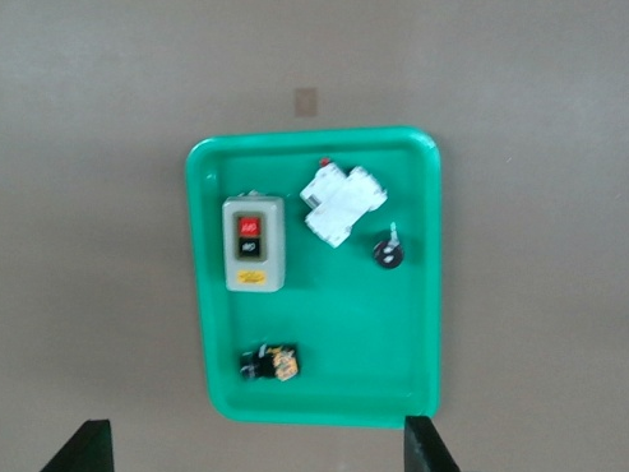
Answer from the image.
Q1. Depth of the point at <107, 449> from the viewer? Tell me briefly.
A1. That's 14.3 centimeters.

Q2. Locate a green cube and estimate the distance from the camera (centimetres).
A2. I don't see the green cube anywhere in the frame.

Q3. the depth at the grey switch box seen at <255, 244>? Tell me briefly.
A3. Estimated at 49.8 centimeters.

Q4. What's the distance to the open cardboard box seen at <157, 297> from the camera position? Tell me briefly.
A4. I can't spot any open cardboard box.

Q5. How far apart, point to point, are the point at <530, 12> and the point at <596, 359>? Tell me briefly.
A5. Around 35.8 centimeters, point to point.

